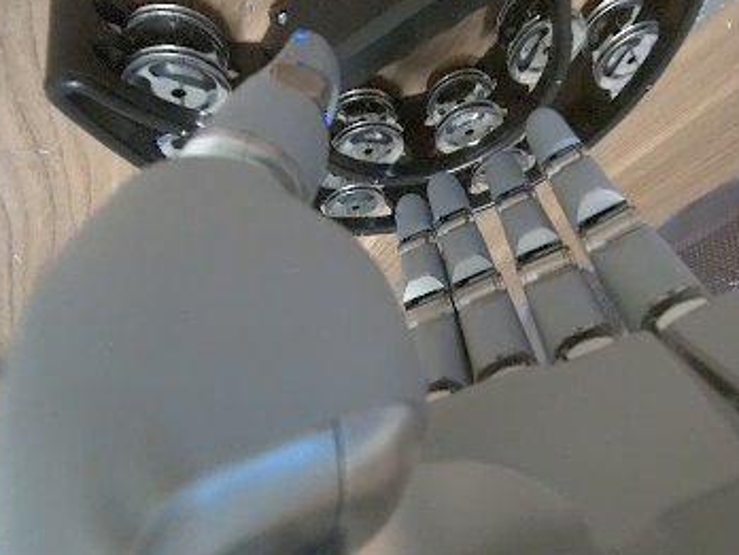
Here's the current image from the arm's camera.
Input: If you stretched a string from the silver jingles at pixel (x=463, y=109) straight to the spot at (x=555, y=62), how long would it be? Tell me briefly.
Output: Approximately 0.049m.
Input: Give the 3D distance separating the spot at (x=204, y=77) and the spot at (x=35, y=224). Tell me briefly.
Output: Best guess: 0.175m.
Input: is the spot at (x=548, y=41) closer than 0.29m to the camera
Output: Yes
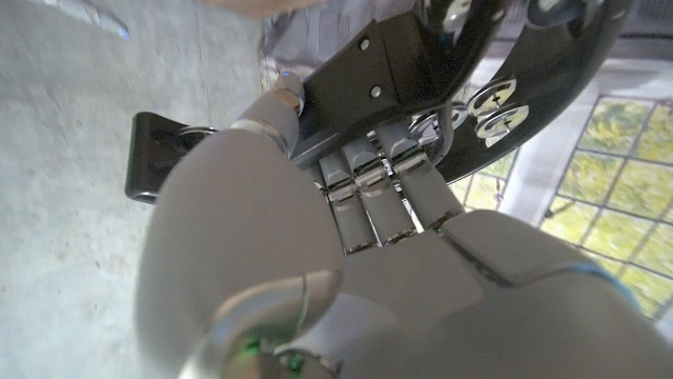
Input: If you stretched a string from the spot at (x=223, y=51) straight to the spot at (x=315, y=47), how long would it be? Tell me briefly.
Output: Approximately 0.334m.
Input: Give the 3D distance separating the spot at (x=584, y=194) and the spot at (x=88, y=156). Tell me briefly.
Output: Best guess: 1.081m.
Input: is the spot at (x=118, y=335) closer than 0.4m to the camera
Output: No
